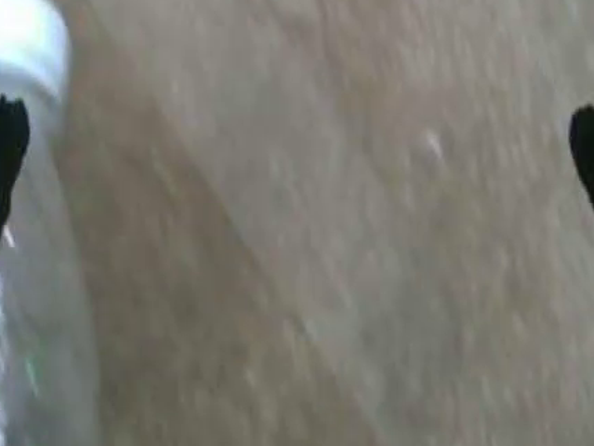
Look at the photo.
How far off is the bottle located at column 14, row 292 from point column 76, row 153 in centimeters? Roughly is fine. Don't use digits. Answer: three centimetres
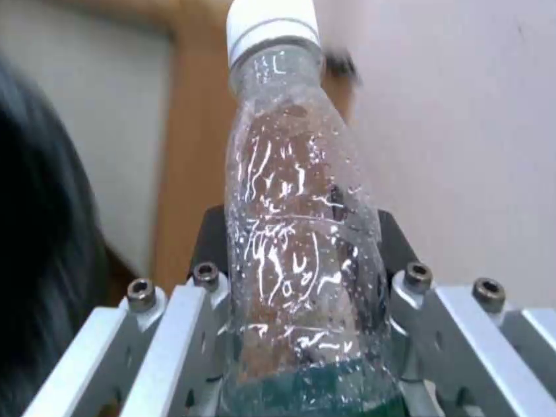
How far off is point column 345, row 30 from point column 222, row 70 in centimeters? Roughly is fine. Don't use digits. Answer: forty centimetres
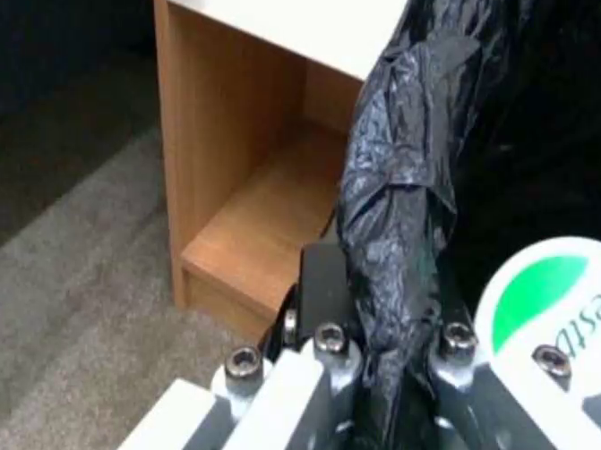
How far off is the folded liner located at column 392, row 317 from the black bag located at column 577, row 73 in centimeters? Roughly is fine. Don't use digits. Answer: twelve centimetres
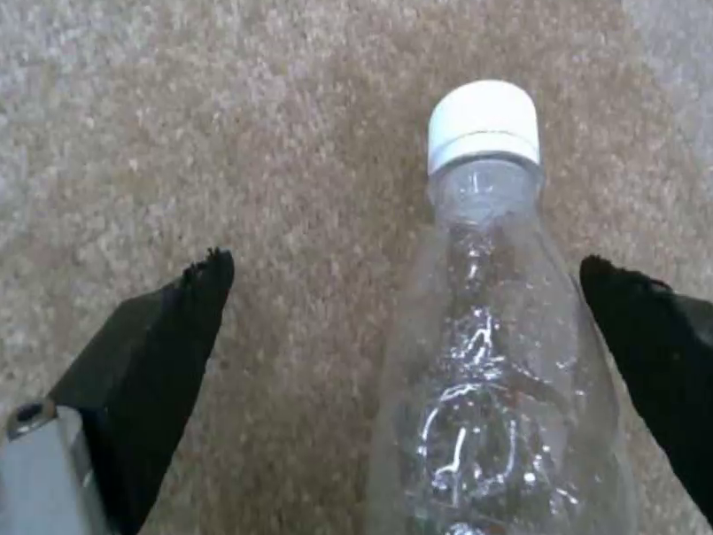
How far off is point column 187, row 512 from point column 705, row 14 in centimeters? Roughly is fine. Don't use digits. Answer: twenty-six centimetres
